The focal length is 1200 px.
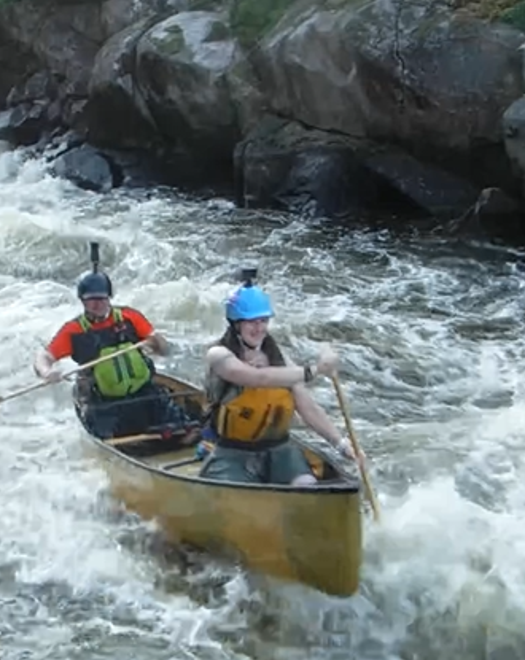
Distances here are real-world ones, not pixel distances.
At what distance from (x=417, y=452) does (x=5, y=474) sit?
2737mm

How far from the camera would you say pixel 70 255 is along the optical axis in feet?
42.4

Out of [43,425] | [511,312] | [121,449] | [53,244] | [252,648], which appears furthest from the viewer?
[53,244]

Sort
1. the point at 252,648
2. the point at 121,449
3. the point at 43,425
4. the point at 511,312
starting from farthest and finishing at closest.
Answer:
the point at 511,312 > the point at 43,425 > the point at 121,449 > the point at 252,648

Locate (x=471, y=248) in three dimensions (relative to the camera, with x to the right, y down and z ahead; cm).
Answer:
(213, -82, 1239)

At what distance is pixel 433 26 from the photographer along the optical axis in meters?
13.0

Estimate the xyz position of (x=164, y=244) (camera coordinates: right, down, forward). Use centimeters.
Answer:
(-106, -93, 1309)

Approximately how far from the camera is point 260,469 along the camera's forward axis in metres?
6.42

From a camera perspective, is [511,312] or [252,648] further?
[511,312]

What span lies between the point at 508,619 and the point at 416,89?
807 centimetres

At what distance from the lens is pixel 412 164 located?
13610 millimetres

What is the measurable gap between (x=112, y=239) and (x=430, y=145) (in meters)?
3.63

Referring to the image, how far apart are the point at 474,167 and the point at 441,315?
2.95 meters

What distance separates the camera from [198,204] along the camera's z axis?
49.3 ft

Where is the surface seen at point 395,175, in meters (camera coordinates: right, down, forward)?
(1.49, -1.73, 13.67)

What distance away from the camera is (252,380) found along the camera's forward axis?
6222 mm

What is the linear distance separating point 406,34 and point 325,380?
5180mm

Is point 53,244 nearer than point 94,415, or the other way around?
point 94,415

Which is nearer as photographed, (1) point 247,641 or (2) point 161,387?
(1) point 247,641

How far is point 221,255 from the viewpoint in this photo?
497 inches

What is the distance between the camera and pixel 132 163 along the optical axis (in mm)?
16654

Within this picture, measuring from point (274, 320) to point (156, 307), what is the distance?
126 centimetres

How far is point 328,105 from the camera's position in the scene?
553 inches
